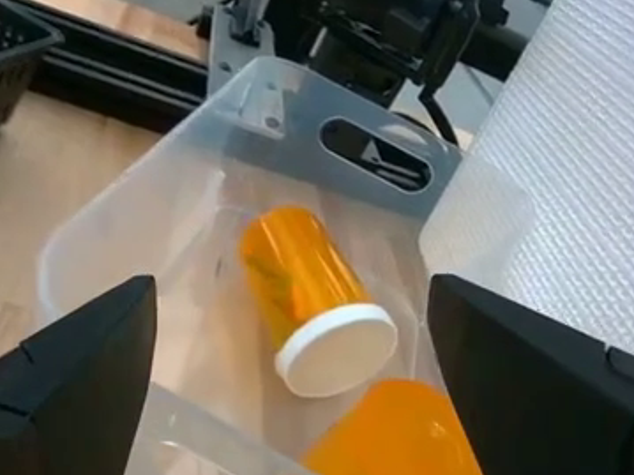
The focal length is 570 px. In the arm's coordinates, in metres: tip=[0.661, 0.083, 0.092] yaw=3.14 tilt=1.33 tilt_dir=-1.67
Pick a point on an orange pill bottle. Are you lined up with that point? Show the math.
Orange pill bottle: at (315, 302)
Where the gripper would land if lowered straight down: below the picture
Offset right in the picture ~ 0.040 m
Offset up in the picture ~ 0.070 m
Picture right, in the arm's axes = (cos(yaw), sin(yaw)) = (cos(3.14), sin(3.14)) = (-1.000, 0.002)
Picture up, in the arm's axes = (-sin(yaw), cos(yaw)) = (-0.002, -1.000)
Move = offset right * picture right + offset up * picture up = 0.040 * (-1.000, 0.002) + 0.070 * (-0.002, -1.000) = (-0.040, -0.070) m
New position = tip + move = (0.661, 0.083) + (-0.040, -0.070) = (0.621, 0.013) m
Length of the move = sqrt((-0.040)**2 + (-0.070)**2) = 0.081 m
Lined up (within 0.02 m)? 0.081 >= 0.02, so no
